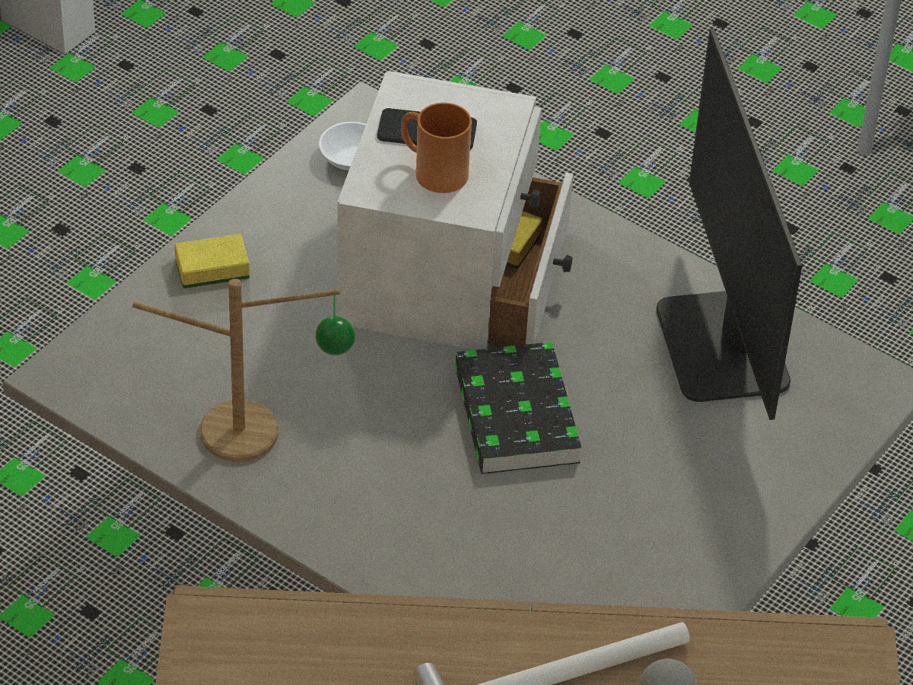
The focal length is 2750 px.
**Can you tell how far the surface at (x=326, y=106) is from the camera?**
About 5.55 m.

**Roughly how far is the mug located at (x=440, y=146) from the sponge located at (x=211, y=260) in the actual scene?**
About 0.47 m.

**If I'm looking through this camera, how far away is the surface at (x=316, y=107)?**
About 5.55 m.

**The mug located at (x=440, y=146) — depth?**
About 4.02 m.

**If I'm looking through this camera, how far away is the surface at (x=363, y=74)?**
About 5.63 m.

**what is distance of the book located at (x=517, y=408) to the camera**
About 4.09 m.

